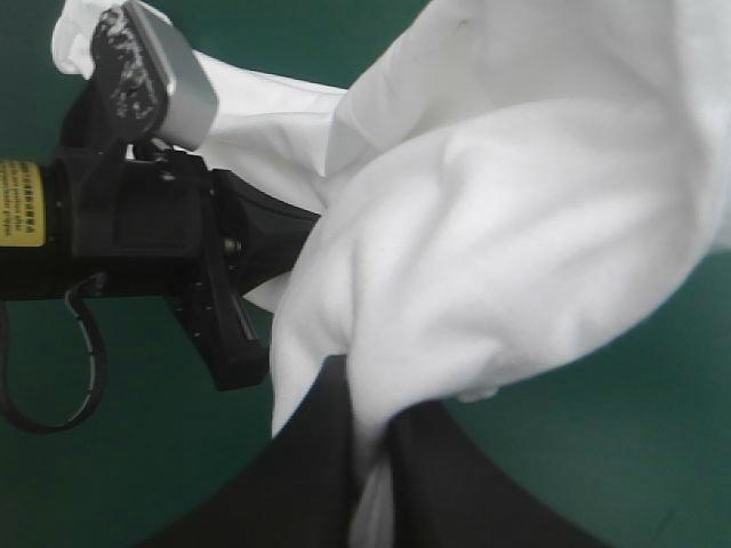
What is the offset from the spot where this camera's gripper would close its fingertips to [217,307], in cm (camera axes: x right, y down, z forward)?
(-5.8, -0.9, 9.7)

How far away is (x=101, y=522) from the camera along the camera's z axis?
40.8 cm

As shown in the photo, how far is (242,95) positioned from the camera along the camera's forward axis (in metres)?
0.348

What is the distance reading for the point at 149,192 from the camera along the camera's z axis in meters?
0.225

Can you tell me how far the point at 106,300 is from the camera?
0.424 metres

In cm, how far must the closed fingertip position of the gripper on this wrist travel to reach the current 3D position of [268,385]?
23.5

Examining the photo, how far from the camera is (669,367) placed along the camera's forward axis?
0.241 m

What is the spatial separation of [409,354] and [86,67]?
39.3 centimetres

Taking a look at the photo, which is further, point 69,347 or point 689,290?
point 69,347

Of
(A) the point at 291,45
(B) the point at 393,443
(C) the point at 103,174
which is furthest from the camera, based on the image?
(A) the point at 291,45

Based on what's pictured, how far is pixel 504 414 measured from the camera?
0.894ft

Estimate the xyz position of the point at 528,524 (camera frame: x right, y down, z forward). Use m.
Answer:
(0.018, 0.031, 0.063)

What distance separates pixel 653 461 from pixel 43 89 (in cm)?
51.9

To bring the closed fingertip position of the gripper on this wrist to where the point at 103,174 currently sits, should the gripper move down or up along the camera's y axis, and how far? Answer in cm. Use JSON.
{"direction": "up", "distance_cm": 5.9}

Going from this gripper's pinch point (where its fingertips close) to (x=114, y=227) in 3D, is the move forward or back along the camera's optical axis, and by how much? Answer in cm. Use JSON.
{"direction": "forward", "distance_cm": 9.4}

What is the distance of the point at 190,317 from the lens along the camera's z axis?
0.237 metres

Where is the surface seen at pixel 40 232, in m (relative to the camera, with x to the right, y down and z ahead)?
(-0.117, -0.006, 0.206)

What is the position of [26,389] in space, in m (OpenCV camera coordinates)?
(-0.274, 0.116, 0.464)

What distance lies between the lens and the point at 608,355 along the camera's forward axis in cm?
25.3

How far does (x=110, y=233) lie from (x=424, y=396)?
0.161 meters

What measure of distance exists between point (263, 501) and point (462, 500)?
24 millimetres

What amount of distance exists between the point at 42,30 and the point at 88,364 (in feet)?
0.970

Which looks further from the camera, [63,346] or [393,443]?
[63,346]

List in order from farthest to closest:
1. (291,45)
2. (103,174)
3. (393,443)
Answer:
1. (291,45)
2. (103,174)
3. (393,443)

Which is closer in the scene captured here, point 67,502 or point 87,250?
point 87,250

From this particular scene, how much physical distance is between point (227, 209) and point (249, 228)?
1.6cm

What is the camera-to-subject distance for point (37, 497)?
17.63 inches
